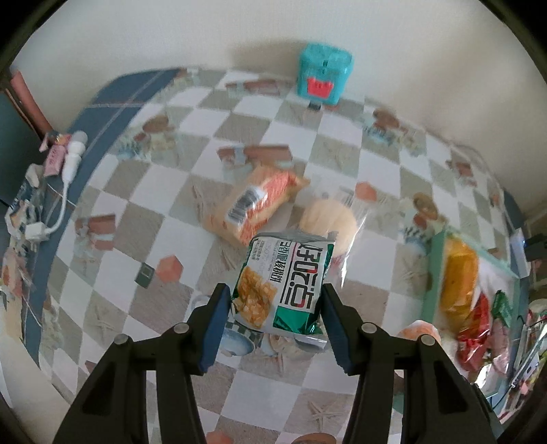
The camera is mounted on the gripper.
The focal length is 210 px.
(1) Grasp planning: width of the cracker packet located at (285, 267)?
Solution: For the cracker packet located at (285, 267), the width is 4.3 cm.
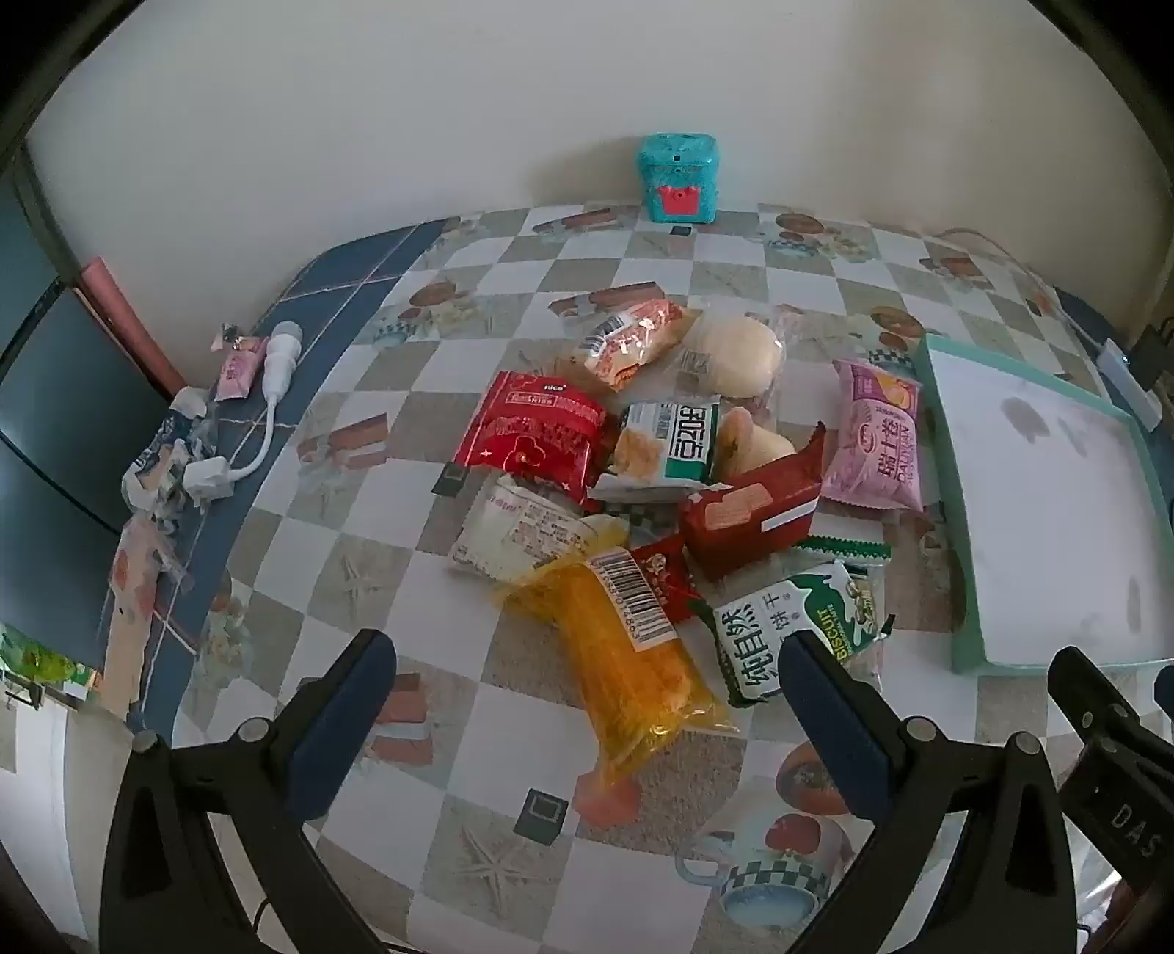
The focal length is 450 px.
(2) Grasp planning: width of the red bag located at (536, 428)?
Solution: For the red bag located at (536, 428), the width is 7.0 cm.
